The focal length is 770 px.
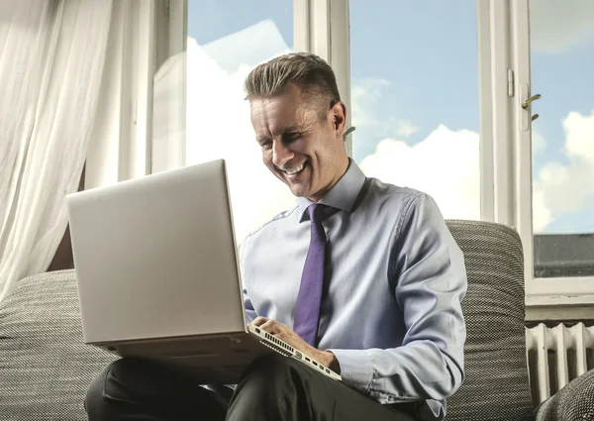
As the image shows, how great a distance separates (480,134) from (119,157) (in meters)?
1.21

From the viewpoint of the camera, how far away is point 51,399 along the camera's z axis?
1.87 m

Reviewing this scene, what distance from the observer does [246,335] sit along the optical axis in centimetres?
105

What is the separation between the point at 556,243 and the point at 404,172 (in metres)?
0.52

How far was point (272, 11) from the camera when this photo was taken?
8.79ft

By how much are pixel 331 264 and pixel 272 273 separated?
0.55 ft

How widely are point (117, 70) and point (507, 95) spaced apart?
132 cm

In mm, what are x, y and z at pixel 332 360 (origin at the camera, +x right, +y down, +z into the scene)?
(56, 237, 1222)

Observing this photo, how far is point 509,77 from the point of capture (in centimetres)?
247

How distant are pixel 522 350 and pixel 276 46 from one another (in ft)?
4.50

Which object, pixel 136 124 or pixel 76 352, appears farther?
pixel 136 124

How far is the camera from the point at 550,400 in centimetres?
150

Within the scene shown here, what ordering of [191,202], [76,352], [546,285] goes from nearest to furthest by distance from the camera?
[191,202], [76,352], [546,285]

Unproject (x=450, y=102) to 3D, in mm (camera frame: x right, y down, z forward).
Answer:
(504, -353, 2527)

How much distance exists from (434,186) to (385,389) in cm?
133

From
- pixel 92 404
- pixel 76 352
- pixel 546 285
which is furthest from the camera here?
pixel 546 285

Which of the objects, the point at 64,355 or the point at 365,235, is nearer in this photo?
the point at 365,235

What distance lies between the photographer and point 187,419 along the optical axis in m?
1.35

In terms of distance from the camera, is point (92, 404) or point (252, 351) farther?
point (92, 404)

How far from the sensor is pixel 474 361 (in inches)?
68.6

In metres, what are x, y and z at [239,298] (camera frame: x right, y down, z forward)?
(-0.08, 0.12, 1.06)

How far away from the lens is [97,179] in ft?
8.64

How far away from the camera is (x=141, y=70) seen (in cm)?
273
